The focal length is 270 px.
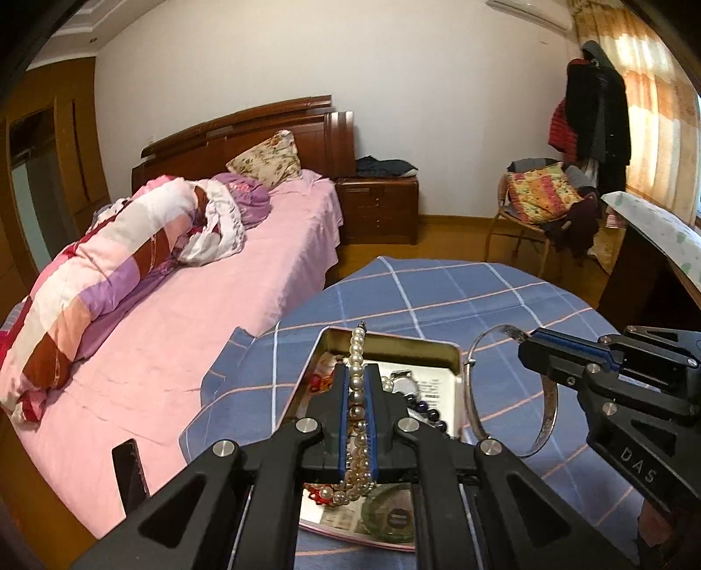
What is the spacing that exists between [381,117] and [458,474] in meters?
2.121

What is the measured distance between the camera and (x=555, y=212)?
107.4 centimetres

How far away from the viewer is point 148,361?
0.493 meters

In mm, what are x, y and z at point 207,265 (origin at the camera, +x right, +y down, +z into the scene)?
(-510, -129, 843)

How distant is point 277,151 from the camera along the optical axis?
1494 millimetres

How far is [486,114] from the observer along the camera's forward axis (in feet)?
5.024

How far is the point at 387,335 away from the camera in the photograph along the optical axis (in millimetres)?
281

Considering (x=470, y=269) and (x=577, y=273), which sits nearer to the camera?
(x=470, y=269)

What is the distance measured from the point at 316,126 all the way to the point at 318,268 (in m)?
1.142

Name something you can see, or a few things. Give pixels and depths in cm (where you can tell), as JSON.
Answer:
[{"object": "round table", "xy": [504, 290], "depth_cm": 39.2}, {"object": "tin", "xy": [454, 351], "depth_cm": 26.4}, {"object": "pearl necklace", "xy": [356, 347]}]

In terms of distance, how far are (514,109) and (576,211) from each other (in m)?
1.228

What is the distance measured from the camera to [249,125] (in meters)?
1.543

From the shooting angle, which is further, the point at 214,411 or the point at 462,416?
the point at 214,411

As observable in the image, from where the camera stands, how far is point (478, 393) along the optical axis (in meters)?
0.263

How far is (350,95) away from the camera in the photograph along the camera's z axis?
60.43 inches

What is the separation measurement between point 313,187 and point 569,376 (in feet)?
5.447

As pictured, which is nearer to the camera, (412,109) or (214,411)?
(214,411)

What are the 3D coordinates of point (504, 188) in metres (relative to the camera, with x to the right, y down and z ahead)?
(0.890, -0.673, 1.312)
